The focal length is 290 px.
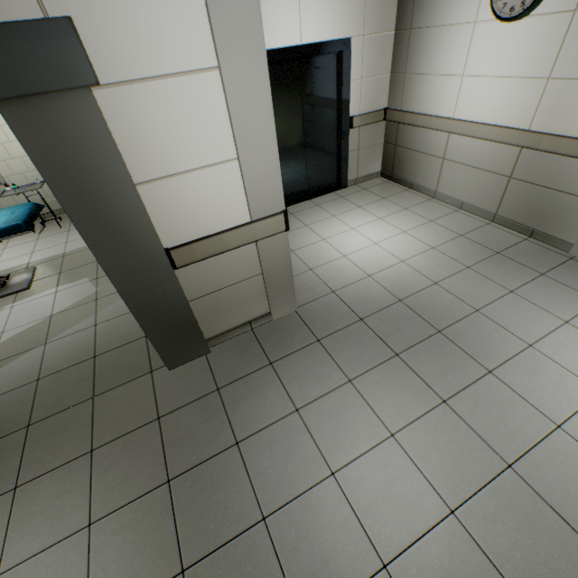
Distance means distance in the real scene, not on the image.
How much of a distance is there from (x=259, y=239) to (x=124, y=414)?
6.00ft

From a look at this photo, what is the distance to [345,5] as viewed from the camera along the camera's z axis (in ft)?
12.4

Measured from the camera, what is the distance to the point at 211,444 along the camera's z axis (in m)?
2.13

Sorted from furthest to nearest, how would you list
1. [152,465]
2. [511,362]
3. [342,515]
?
1. [511,362]
2. [152,465]
3. [342,515]

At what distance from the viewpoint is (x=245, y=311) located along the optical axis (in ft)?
9.18

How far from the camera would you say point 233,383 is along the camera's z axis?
250 cm

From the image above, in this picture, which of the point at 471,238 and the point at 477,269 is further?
the point at 471,238

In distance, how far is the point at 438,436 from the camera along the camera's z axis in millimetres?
2014

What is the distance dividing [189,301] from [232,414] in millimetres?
985

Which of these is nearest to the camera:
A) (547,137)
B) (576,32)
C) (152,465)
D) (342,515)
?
(342,515)

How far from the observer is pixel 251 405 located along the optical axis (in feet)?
7.66

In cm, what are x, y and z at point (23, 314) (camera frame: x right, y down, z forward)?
(-325, 31, 353)

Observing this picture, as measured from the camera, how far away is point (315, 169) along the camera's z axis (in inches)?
197

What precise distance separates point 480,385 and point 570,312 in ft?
4.34

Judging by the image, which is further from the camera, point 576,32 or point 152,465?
point 576,32

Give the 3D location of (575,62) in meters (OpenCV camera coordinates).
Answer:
(2.71, -2.13, 2.73)

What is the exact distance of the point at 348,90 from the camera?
4.37m

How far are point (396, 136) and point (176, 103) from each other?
4.36m

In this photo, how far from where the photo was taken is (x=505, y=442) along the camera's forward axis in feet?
6.38

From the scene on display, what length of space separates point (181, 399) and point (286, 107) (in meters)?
4.12

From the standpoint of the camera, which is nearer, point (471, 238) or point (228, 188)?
point (228, 188)

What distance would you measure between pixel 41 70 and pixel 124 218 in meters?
0.74

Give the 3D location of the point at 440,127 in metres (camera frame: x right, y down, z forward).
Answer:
(2.14, -2.29, 4.10)
